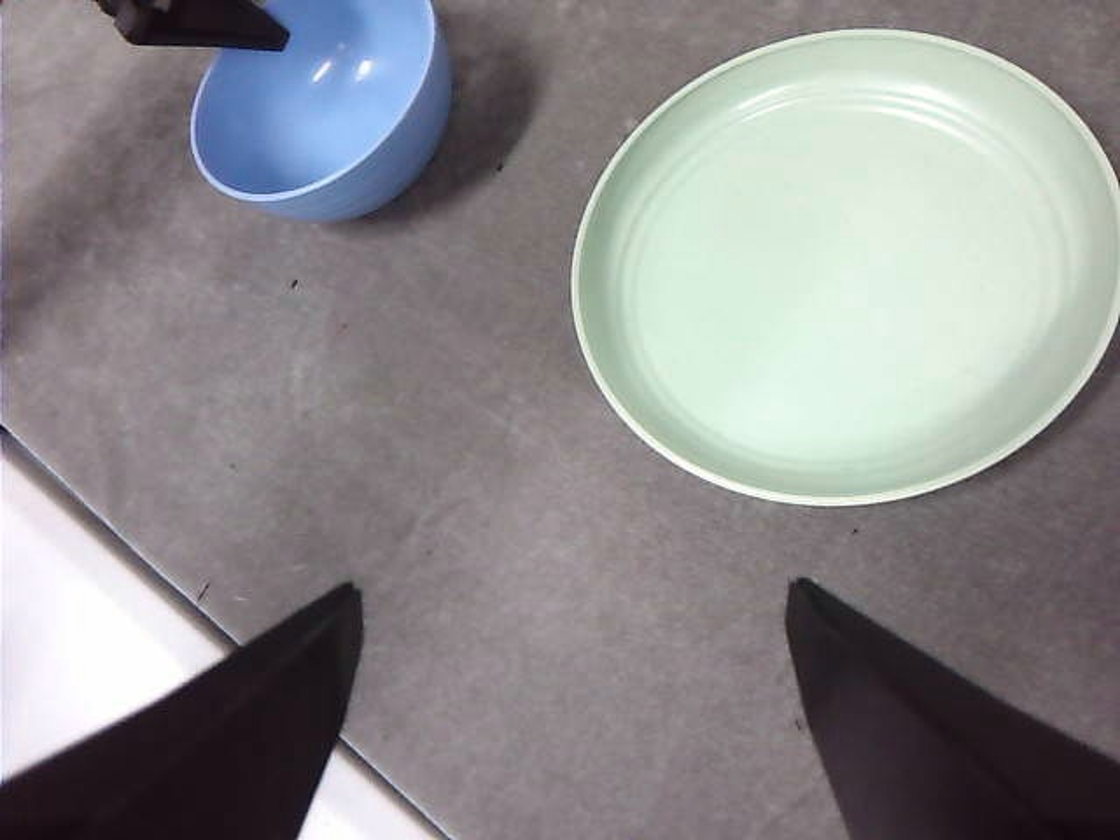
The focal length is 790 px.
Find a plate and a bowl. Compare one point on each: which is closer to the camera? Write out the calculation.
Plate: at (858, 263), depth ≈ 32.1 cm
Bowl: at (324, 105), depth ≈ 42.4 cm
Compare the depths: 32.1 < 42.4
Closer: plate
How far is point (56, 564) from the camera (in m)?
0.395
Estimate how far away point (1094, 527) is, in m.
0.268
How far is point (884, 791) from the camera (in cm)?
9.2
